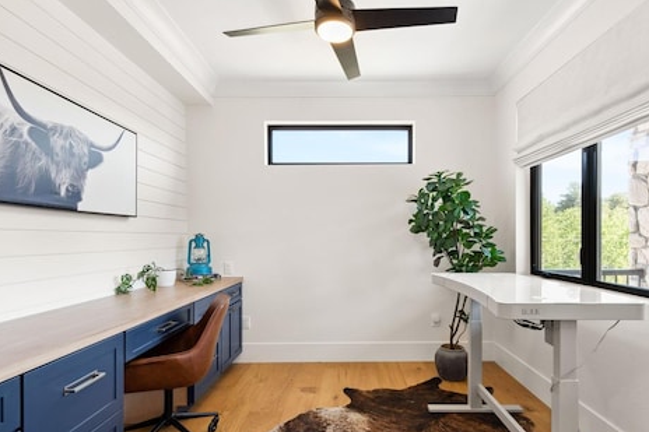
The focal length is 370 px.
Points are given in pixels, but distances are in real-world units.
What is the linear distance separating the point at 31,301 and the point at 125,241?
0.84 m

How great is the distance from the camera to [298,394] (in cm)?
278

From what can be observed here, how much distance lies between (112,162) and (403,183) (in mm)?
2396

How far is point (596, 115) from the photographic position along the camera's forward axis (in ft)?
6.60

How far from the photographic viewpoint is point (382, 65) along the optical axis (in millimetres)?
3296

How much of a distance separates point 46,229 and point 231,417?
1.59 m

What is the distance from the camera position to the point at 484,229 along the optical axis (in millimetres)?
3281

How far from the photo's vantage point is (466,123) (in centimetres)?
361

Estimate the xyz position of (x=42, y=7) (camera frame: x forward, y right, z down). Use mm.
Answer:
(2155, -1462, -1075)

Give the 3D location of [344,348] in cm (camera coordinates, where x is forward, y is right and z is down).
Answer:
(350, 21, 131)

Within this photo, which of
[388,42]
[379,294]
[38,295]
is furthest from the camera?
[379,294]

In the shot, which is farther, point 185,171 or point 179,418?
point 185,171

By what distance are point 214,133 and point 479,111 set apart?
2.59m

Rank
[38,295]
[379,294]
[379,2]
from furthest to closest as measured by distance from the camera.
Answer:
[379,294] → [379,2] → [38,295]

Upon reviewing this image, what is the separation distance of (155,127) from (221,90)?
824 mm

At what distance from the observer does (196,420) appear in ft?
8.15

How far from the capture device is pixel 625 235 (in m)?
2.04

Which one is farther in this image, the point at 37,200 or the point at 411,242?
the point at 411,242

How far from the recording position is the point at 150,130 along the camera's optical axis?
314cm

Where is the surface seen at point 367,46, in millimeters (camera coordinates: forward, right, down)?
(3012, 351, -1311)

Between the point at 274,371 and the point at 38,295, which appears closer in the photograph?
the point at 38,295

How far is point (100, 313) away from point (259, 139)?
7.34 feet

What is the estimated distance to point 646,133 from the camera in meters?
1.94
